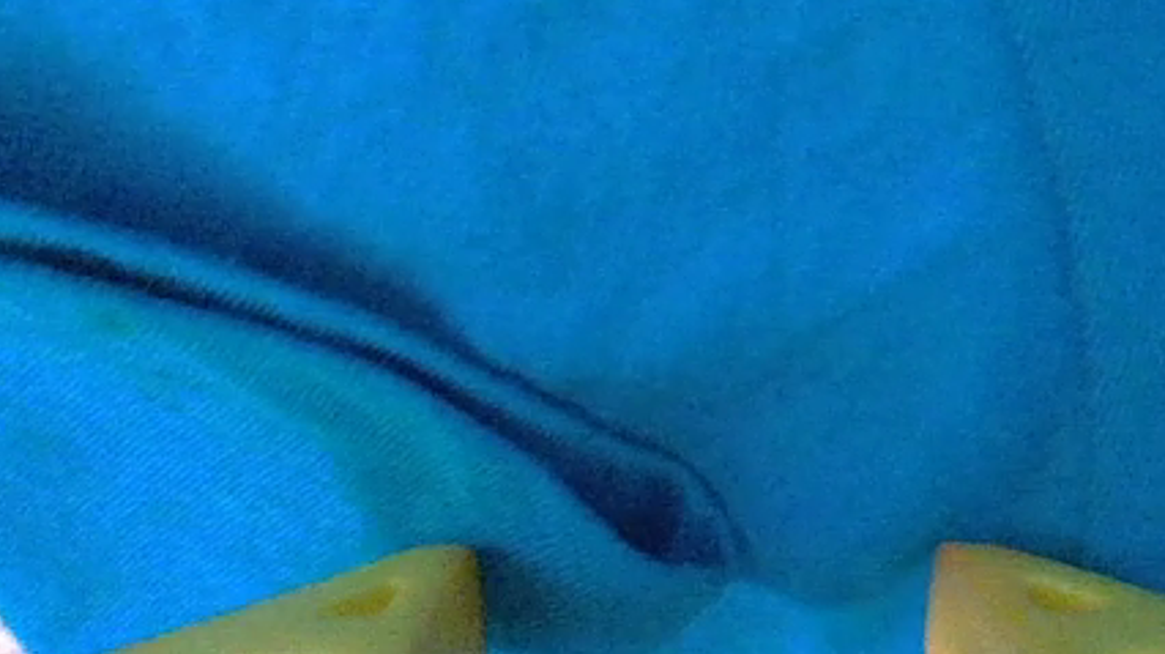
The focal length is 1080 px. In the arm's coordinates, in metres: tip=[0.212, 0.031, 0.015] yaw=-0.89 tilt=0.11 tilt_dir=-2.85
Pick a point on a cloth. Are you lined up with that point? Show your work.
Cloth: at (717, 77)
Where the gripper would land: (704, 581)
Error right in the image ≈ 0.001 m
Error up in the image ≈ 0.047 m
Image right, in the arm's axes = (cos(yaw), sin(yaw)) = (cos(-0.89), sin(-0.89)) = (0.629, -0.777)
Image up, in the arm's axes = (-sin(yaw), cos(yaw)) = (0.777, 0.629)
Move = error right × image right + error up × image up = 0.001 × (0.629, -0.777) + 0.047 × (0.777, 0.629) = (0.037, 0.029) m
Goal = tip + move = (0.212, 0.031) + (0.037, 0.029) = (0.249, 0.060) m
Distance to move = √(0.037² + 0.029²) = 0.047 m
Lined up (within 0.02 m)? 0.047 ≥ 0.02, so no
